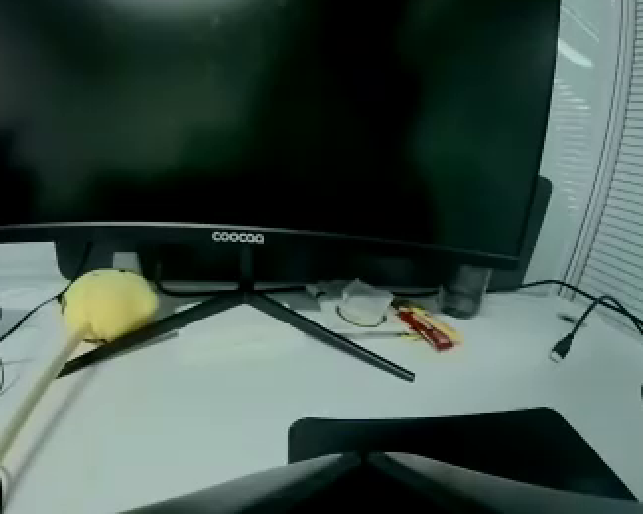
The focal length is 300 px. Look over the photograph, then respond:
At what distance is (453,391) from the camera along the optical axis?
0.243m

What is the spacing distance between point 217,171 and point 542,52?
35.3 centimetres

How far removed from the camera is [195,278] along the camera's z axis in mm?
387

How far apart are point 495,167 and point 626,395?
0.340 meters

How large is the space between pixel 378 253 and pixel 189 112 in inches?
7.86

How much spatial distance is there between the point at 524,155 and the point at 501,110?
0.057 meters

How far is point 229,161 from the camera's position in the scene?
0.242m

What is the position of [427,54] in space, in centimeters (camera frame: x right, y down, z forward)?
(8.8, -18.6, 24.0)

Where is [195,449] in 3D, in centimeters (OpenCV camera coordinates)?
(-8.6, 12.0, 16.5)

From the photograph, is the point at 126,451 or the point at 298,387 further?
the point at 298,387

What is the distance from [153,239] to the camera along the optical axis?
24.5cm

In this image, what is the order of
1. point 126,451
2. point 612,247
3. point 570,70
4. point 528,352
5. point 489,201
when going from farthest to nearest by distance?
point 612,247, point 570,70, point 528,352, point 489,201, point 126,451

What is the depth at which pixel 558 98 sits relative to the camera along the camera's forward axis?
0.471 meters

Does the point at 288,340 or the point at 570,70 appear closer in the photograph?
the point at 288,340

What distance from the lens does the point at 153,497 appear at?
128 mm

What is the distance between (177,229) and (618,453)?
1.475ft

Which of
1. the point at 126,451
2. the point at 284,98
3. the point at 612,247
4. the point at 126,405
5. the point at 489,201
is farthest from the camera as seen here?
the point at 612,247

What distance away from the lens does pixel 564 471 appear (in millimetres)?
142

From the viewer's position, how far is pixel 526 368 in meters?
0.289

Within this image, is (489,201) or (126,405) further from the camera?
(489,201)

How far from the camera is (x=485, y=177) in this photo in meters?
0.276

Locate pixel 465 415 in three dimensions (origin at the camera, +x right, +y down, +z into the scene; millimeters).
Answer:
(119, 131, 207)

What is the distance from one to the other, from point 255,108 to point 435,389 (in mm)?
290
